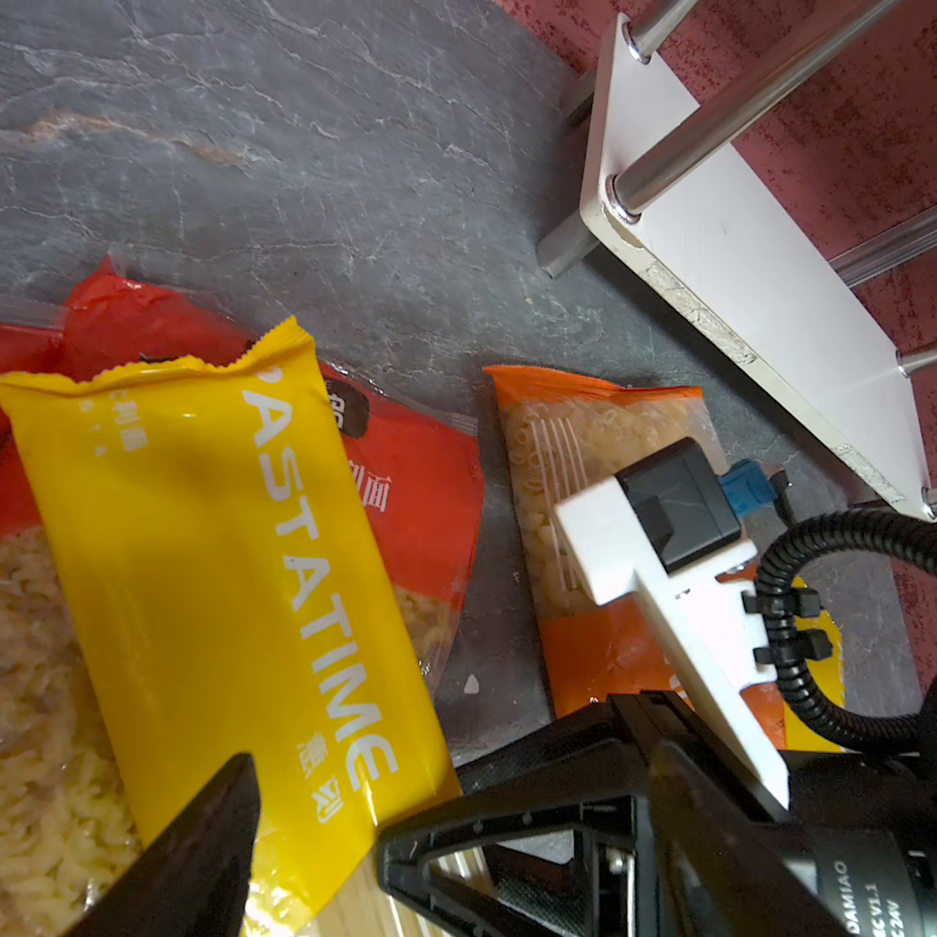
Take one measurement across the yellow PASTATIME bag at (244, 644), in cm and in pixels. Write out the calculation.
True span ≈ 14.1 cm
Edges: (151, 364), (330, 898)
Span in pixels = √((330 − 151)² + (898 − 364)²) = 563 px
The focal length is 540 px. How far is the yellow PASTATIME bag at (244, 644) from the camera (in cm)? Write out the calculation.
Depth = focal length × true span / span in pixels = 540 × 14.1 / 563 = 13.5 cm
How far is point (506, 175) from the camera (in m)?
0.373
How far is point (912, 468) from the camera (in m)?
0.531
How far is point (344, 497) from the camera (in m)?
0.163
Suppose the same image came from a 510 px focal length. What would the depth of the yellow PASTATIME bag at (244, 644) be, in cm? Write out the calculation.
Depth = focal length × true span / span in pixels = 510 × 14.1 / 563 = 12.8 cm
